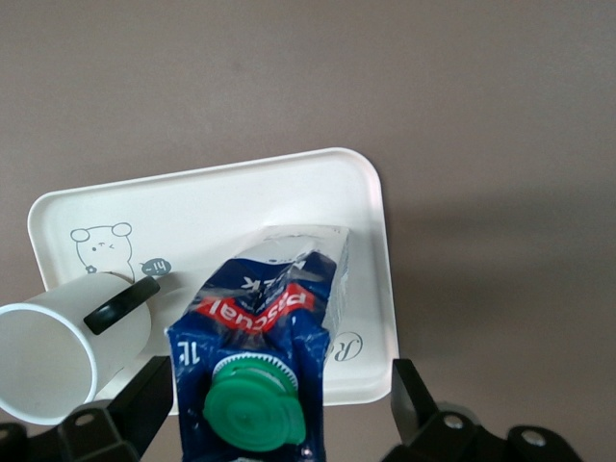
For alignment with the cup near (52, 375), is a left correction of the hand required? yes
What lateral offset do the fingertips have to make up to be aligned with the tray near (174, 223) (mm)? I'd say 105 mm to the left.
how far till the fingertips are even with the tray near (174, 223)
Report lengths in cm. 16.7 cm in the pointing direction.
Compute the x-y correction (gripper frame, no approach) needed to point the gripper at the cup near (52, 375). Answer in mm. It's 199 mm to the left and 73 mm down in the gripper's frame.
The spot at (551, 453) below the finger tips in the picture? Yes.
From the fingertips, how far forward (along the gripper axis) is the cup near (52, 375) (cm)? Still 13.2 cm.
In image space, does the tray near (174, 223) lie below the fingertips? No.
